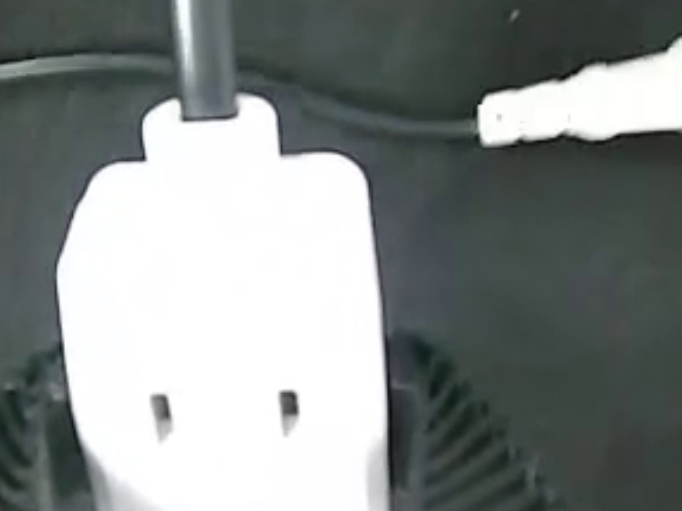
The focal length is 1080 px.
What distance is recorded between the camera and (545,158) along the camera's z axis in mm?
197

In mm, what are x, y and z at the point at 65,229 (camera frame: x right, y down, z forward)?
(-50, -5, 192)

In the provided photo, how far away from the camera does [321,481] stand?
113mm

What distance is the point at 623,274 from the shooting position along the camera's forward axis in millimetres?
205

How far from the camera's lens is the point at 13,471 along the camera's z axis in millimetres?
103

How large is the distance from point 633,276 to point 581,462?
0.039 m

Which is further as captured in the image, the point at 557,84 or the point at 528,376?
the point at 528,376

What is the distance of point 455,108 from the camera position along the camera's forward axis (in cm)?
19.3

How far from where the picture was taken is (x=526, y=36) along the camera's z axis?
0.625ft

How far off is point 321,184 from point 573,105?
8.7 centimetres

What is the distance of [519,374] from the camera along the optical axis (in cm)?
21.0

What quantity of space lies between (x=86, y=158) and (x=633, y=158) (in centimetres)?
9.9

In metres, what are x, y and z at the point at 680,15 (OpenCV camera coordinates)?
(0.060, -0.042, 0.193)

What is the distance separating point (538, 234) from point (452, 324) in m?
0.023

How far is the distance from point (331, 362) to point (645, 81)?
0.316 ft

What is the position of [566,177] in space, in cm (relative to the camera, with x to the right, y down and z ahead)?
(4.1, -1.4, 19.9)

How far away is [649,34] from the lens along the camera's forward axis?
7.61 inches

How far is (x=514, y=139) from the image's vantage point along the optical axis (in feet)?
0.622

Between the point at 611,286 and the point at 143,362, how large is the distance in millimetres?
120
